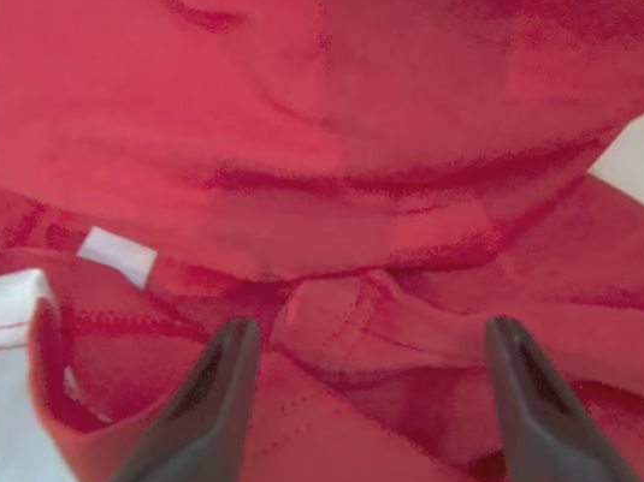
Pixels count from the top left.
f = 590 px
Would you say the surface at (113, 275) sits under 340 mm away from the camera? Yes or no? Yes.
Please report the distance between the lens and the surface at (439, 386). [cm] Approximately 12.3 cm.
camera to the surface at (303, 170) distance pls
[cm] Approximately 11.6 cm.
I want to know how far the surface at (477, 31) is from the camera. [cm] Approximately 10.5 cm.
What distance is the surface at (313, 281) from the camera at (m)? Approximately 0.127 m.
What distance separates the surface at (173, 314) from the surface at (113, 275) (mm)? Approximately 17 mm.
